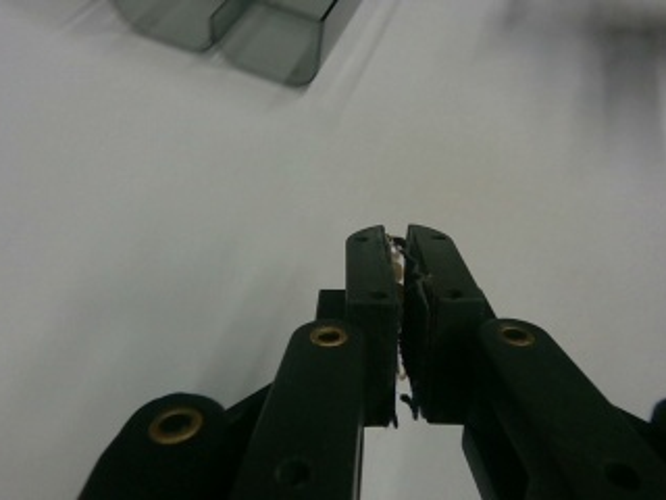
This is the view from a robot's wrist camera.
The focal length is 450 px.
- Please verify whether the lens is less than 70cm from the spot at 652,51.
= yes
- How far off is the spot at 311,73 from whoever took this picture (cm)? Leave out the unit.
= 24.9
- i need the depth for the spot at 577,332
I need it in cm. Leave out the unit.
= 19.9
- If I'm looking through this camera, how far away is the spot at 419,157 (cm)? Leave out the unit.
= 24.3
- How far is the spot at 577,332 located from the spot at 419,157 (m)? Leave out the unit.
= 0.117
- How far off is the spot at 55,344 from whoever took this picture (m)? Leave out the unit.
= 0.171
